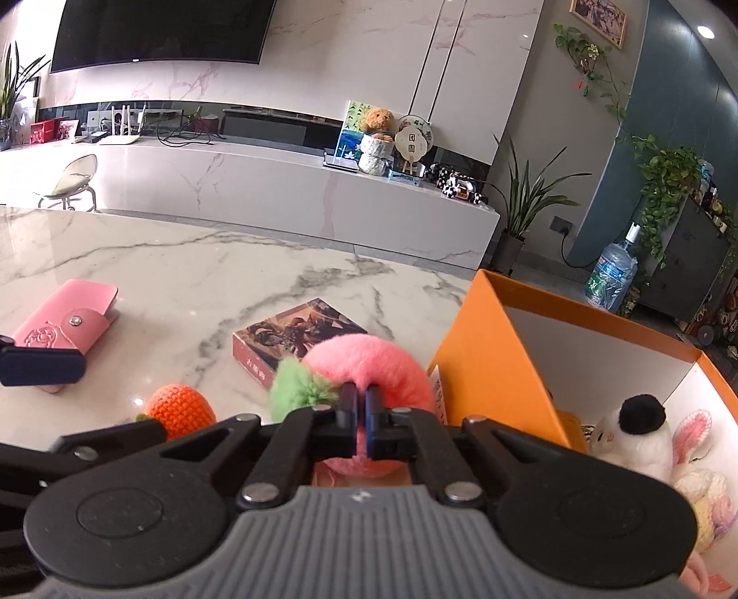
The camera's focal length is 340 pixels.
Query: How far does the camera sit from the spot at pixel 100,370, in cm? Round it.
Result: Somewhere near 19 cm.
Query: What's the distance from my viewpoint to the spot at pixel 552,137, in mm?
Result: I'd say 1488 mm.
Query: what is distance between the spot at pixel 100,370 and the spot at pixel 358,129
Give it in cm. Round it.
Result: It comes to 147 cm.
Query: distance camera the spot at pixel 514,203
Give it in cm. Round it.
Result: I'd say 144 cm.
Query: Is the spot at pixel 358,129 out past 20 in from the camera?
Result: yes
